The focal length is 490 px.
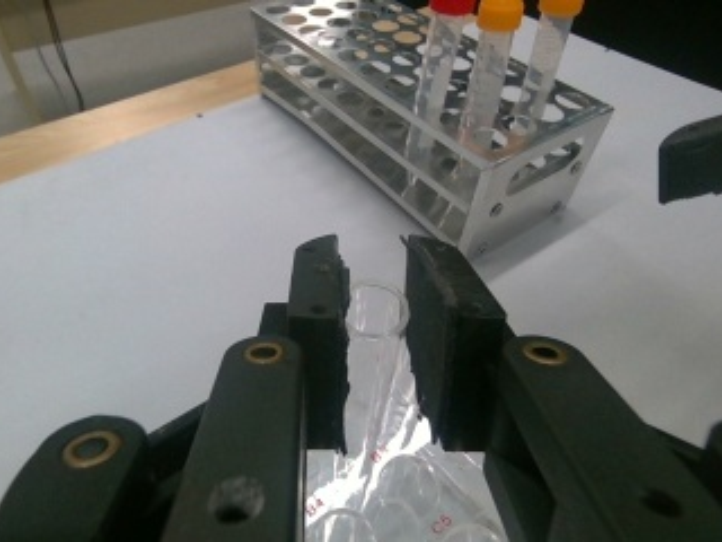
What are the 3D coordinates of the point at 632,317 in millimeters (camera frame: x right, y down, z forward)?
(147, 25, 278)

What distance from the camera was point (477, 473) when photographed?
212 millimetres

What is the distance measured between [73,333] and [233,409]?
228mm

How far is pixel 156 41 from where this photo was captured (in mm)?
2144

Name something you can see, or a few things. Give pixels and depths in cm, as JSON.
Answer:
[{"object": "metal rack", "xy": [522, 193], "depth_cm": 28.1}]

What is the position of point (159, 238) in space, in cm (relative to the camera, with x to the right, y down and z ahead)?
(-12.6, -2.0, 29.7)

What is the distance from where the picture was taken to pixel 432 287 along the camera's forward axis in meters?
0.094

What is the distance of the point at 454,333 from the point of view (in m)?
0.082

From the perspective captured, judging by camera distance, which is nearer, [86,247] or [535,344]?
[535,344]

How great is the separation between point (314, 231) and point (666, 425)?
209mm

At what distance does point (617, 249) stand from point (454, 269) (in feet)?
0.844

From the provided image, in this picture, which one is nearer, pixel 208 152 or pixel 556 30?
pixel 556 30

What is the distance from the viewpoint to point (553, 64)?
284mm

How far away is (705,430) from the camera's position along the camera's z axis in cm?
23.4

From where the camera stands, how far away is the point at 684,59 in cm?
98.8

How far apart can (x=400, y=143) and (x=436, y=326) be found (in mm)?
230

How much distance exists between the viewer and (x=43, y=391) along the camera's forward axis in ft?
0.727

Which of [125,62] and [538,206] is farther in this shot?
[125,62]
